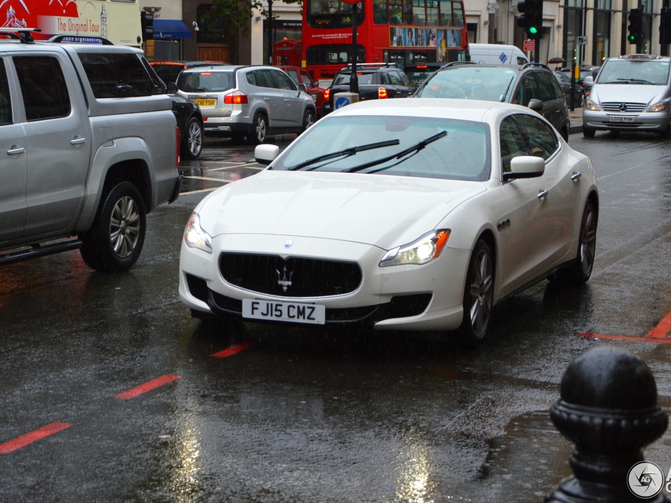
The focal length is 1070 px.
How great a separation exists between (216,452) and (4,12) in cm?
1496

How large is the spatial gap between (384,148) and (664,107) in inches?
761

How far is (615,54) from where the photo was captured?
7703 centimetres

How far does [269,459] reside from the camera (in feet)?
14.9

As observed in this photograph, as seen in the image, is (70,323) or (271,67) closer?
(70,323)

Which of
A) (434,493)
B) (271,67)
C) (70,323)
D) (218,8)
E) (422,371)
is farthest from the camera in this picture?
(218,8)

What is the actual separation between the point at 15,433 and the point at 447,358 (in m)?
2.61

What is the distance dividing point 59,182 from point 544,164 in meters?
3.64

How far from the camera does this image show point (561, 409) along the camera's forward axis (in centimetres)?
244

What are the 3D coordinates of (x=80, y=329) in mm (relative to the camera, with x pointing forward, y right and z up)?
(6980, -1667, -511)

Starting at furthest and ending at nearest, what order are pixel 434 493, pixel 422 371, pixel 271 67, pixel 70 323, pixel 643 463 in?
1. pixel 271 67
2. pixel 70 323
3. pixel 422 371
4. pixel 434 493
5. pixel 643 463

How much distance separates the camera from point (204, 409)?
5249 mm

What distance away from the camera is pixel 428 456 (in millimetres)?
4631

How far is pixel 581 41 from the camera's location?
37.4 m

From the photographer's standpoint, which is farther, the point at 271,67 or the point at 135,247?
the point at 271,67

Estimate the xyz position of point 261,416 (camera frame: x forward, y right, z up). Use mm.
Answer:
(5161, -355, -793)

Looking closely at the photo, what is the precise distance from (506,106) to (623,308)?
1.72 meters

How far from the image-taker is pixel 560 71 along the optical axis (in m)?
44.4

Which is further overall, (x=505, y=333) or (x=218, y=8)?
(x=218, y=8)

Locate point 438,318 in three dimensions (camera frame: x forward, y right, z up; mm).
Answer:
(6144, 585, -381)

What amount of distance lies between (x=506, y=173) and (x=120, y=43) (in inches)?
600

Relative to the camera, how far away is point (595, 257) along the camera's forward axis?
10.1 metres

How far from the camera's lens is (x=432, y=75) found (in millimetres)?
18057
